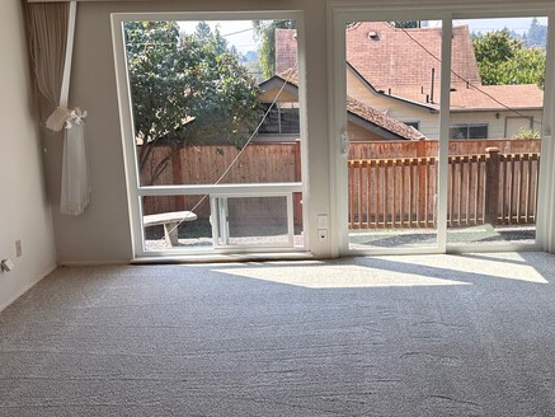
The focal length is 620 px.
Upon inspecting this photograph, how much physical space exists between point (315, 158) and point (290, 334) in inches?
68.4

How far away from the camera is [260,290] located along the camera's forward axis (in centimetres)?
428

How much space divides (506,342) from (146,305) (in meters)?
2.24

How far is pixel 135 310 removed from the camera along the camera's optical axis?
401cm

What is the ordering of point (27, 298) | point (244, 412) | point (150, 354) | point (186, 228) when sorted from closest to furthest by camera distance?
point (244, 412)
point (150, 354)
point (27, 298)
point (186, 228)

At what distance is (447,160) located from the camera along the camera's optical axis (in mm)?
4806

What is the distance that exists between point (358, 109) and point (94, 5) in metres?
2.06

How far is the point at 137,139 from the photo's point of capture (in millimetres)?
4985

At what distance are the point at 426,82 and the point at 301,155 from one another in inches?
44.3

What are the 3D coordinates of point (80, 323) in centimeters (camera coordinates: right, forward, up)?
(-117, 385, -69)

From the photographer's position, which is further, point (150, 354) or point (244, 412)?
point (150, 354)

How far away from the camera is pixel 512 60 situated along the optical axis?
461 centimetres

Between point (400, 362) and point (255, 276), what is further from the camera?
point (255, 276)

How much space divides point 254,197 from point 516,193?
2115 millimetres

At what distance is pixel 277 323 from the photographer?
3.67 metres

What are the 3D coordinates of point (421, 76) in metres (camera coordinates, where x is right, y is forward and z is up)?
(1.11, 4.72, 1.01)

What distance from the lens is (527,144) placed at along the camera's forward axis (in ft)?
15.6

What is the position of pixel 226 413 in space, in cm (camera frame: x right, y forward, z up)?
(-22, 272, -89)

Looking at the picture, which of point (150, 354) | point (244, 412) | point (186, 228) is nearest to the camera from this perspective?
point (244, 412)

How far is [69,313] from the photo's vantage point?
402cm

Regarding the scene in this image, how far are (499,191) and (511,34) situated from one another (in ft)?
3.99

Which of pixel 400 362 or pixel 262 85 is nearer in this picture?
pixel 400 362

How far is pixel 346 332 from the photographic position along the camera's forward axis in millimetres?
3488
